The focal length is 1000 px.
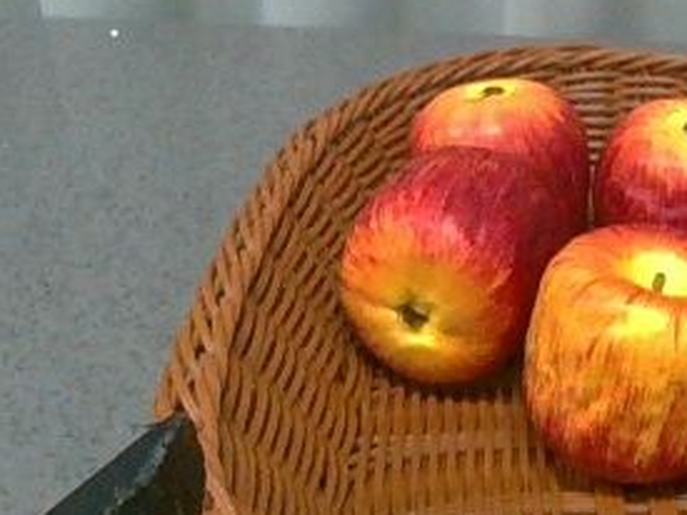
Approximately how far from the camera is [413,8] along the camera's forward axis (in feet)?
2.283

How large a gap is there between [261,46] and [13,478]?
0.383 m

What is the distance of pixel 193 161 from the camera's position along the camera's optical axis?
50.3 centimetres

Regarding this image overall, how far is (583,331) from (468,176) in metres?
0.071

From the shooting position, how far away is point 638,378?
0.818 feet

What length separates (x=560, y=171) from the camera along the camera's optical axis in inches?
13.44

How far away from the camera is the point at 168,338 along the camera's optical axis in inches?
14.88

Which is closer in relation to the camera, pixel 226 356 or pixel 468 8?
pixel 226 356

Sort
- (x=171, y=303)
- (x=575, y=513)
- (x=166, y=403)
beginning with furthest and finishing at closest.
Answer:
(x=171, y=303) > (x=575, y=513) > (x=166, y=403)

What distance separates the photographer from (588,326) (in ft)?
0.840

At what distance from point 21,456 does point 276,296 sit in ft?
0.313

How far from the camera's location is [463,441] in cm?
30.3

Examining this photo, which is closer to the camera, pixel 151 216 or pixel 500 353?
pixel 500 353

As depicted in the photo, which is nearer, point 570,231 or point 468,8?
point 570,231

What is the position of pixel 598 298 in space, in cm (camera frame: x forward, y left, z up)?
(25.7, -6.7, -1.1)

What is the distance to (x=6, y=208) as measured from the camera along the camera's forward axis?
47.2 centimetres

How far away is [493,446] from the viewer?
0.984 ft

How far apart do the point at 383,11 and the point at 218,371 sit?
0.475 m

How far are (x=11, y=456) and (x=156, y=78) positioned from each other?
1.030 feet

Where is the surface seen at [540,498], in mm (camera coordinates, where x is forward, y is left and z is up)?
(279, -56, -68)

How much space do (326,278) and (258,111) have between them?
0.232m

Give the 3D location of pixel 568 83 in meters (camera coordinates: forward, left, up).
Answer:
(0.423, -0.097, 0.076)

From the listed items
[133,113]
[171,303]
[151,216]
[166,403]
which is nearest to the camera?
[166,403]
